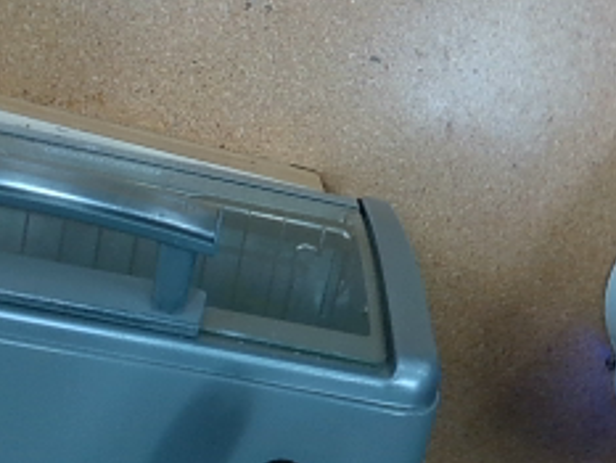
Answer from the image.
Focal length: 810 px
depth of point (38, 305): 30 centimetres
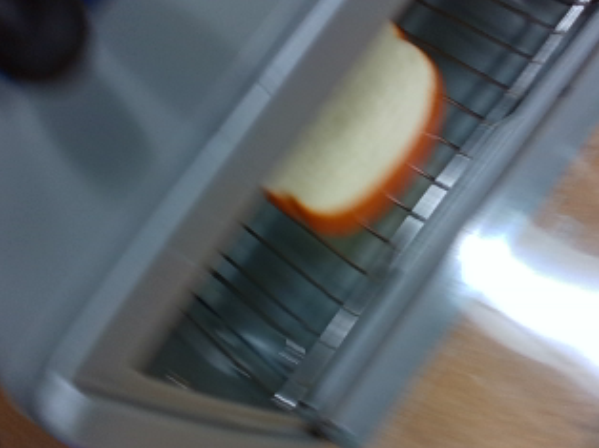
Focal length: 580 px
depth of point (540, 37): 34 centimetres
